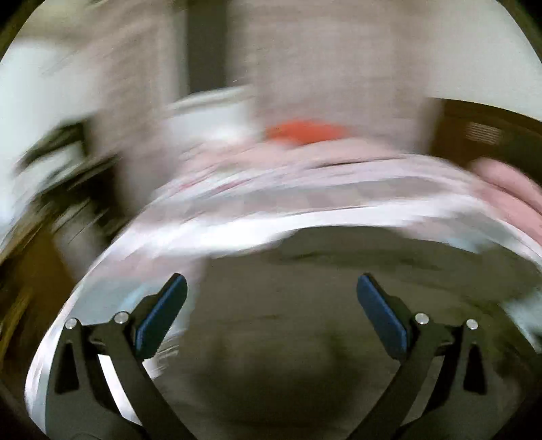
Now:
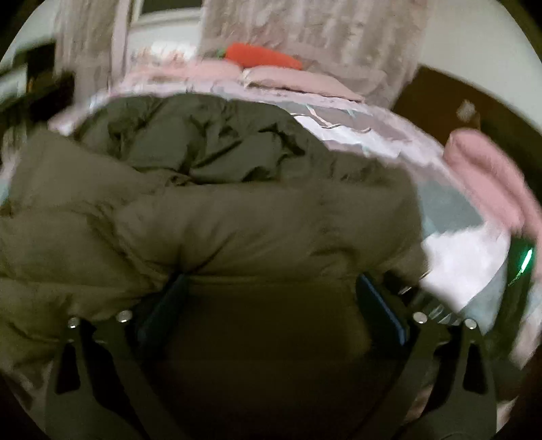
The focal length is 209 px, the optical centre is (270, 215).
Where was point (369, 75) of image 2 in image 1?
[398, 126]
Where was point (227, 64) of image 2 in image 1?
[281, 144]
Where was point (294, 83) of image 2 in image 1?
[346, 157]
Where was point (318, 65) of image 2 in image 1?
[355, 129]
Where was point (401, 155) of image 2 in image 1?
[452, 212]
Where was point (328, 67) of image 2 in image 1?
[363, 129]
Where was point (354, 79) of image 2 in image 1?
[386, 134]
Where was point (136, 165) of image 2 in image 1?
hidden
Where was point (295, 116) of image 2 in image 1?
[374, 201]
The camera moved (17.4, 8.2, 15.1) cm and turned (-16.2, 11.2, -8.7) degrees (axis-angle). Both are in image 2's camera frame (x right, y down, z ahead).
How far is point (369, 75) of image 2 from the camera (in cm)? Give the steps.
Match in image 1: (398, 126)
Lens distortion: too large to triangulate
Estimated depth ≈ 118.7 cm
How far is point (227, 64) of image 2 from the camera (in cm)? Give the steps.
Match in image 1: (281, 144)
Lens distortion: too large to triangulate
Estimated depth ≈ 93.8 cm
